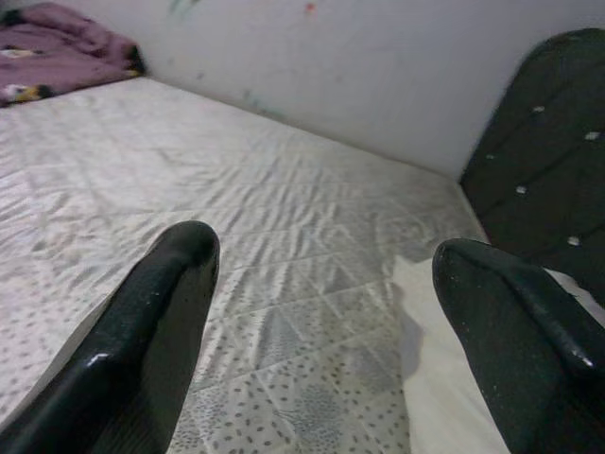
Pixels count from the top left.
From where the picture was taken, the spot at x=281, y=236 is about 78.9 cm away.
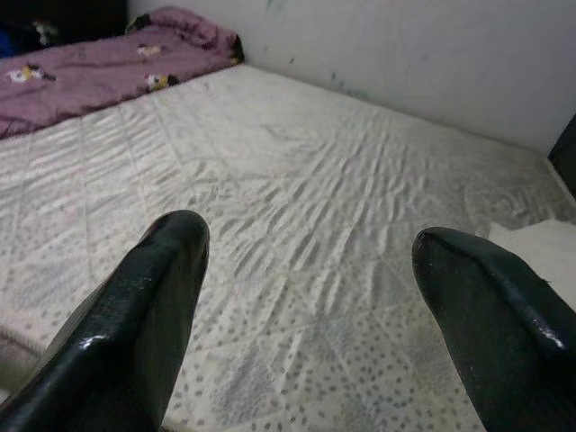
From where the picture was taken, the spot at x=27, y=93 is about 91.5 cm away.
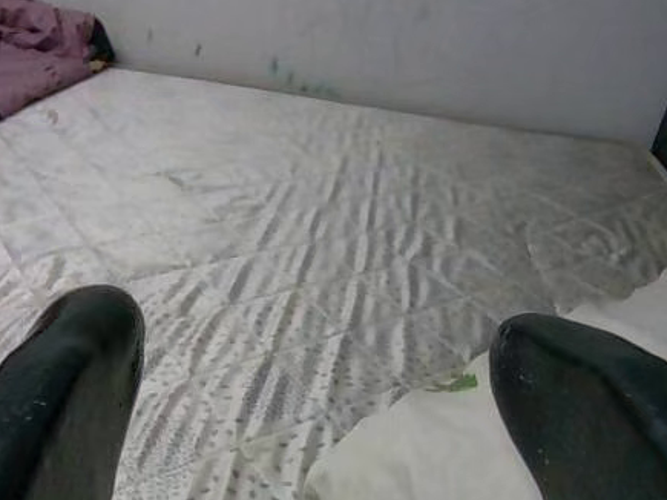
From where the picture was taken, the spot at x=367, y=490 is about 40.8 cm away.
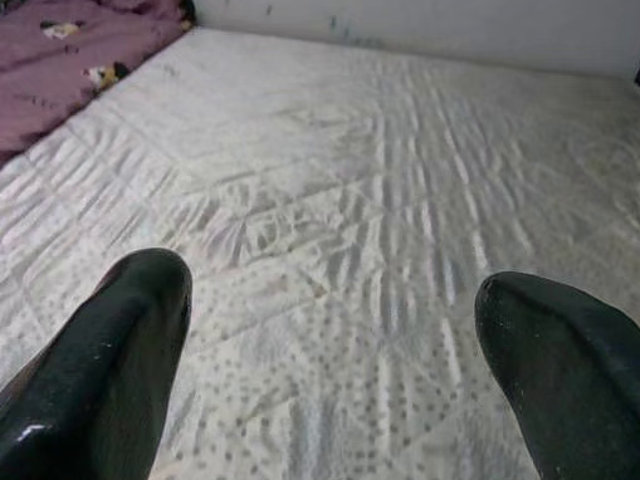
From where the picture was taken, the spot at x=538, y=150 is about 101.4 cm away.
